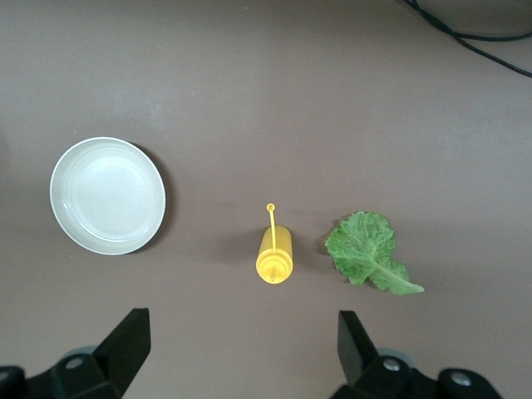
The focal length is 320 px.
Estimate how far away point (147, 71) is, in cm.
52.3
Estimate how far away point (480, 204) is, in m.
0.53
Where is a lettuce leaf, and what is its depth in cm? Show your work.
Pixel: (361, 245)
Edge pixels: (348, 217), (385, 289)
Span in the image = √((385 - 348)² + (289 - 217)²) = 81 px
Real span ≈ 13.7 cm
Distance = focal length × real span / span in the image = 320 × 13.7 / 81 = 54.1 cm
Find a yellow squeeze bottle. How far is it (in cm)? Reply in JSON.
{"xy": [274, 261], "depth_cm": 40.3}
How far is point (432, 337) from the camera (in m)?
0.56
